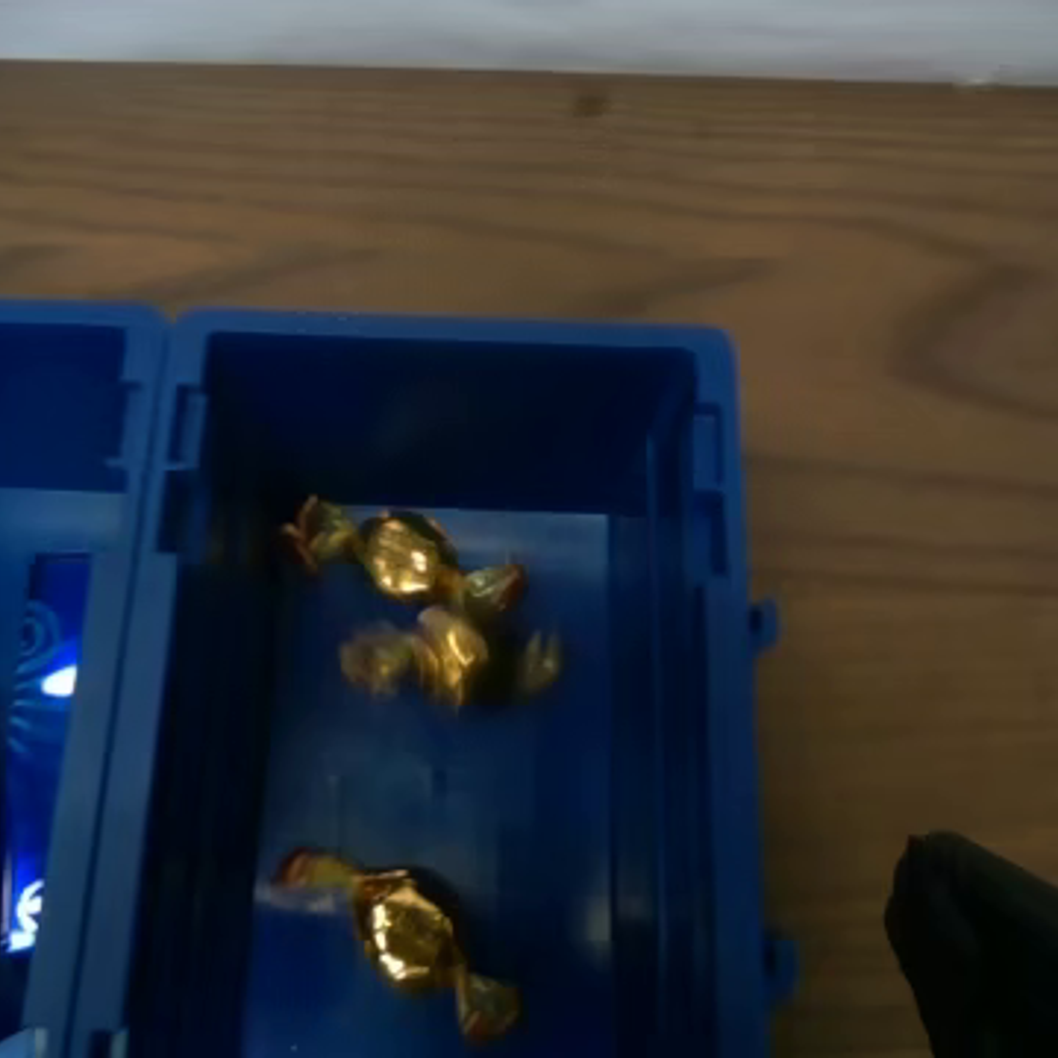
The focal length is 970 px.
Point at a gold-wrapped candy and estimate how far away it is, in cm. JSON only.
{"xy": [404, 921], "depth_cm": 20.2}
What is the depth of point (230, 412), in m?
0.184
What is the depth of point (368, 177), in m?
0.279
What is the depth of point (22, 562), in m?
0.235
